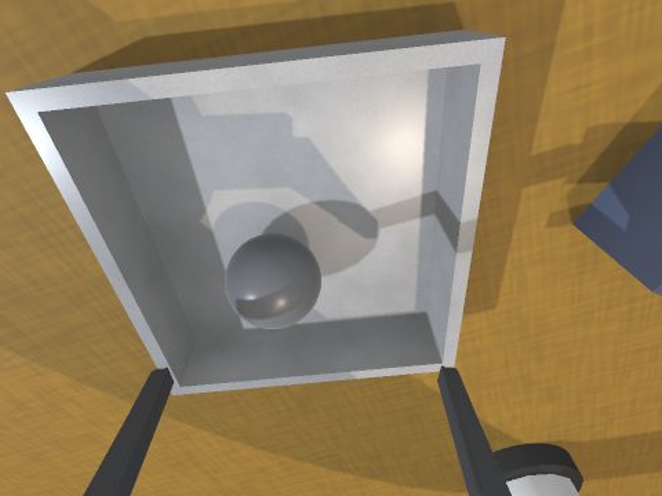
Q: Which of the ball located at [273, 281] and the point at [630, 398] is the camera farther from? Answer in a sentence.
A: Between the ball located at [273, 281] and the point at [630, 398], the one lying at greater depth is the point at [630, 398].
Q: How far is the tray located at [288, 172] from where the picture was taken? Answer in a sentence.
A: Judging by eye, the tray located at [288, 172] is 6.2in from the camera.
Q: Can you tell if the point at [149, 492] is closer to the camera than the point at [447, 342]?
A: no
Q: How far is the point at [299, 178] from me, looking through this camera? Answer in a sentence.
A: The distance from the camera to the point at [299, 178] is 6.3in.
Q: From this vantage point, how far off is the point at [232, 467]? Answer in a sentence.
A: In camera coordinates, the point at [232, 467] has a depth of 12.0in.
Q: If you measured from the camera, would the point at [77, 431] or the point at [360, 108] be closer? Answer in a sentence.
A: Looking at the point at [77, 431] and the point at [360, 108], the camera sits closer to the point at [360, 108].
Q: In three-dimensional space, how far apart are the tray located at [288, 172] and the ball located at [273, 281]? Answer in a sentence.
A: The real-world distance between the tray located at [288, 172] and the ball located at [273, 281] is approximately 1.9in.
